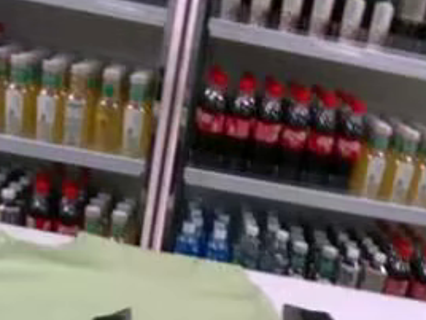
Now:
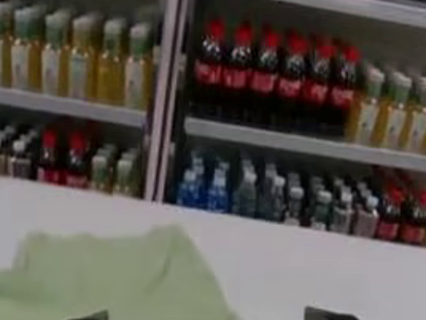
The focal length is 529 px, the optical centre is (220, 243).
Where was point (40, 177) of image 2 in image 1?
[29, 224]
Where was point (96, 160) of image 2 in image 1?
[89, 209]
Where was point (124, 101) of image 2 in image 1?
[122, 148]
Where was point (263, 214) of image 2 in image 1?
[265, 269]
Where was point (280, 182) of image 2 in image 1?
[283, 236]
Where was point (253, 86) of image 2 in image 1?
[257, 136]
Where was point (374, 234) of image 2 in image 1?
[383, 291]
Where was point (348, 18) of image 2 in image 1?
[353, 70]
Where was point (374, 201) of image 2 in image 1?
[381, 257]
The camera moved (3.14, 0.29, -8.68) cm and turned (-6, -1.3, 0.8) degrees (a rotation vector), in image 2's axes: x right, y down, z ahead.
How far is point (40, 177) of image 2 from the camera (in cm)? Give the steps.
In image 1: (29, 224)
Lens distortion: small
Without the rotation = (29, 224) rotated by (6, 1.3, -0.8) degrees = (40, 171)
Shift in y = 171 - 177 = -6 px, too small to triangulate
Depth: about 144.4 cm
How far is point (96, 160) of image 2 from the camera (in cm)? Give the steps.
In image 1: (89, 209)
Lens distortion: small
Without the rotation = (89, 209) rotated by (6, 1.3, -0.8) degrees = (99, 155)
Shift in y = 155 - 160 = -5 px, too small to triangulate
Depth: about 144.2 cm
